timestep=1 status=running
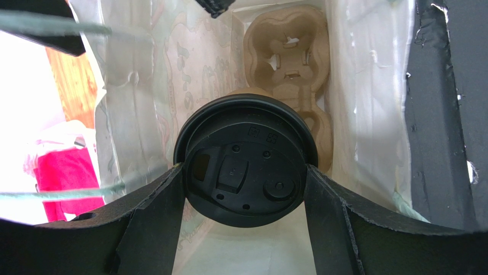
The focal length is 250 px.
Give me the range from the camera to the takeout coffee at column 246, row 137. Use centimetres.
13 cm

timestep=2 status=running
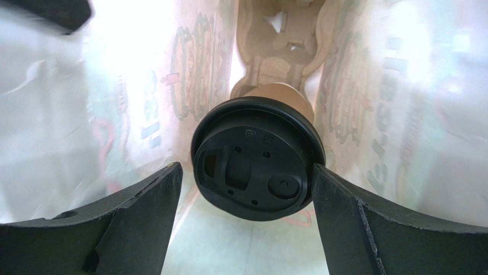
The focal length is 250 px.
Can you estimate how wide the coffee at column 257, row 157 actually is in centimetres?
8 cm

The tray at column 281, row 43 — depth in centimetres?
28 cm

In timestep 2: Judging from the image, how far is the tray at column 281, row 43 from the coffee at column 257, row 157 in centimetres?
19 cm

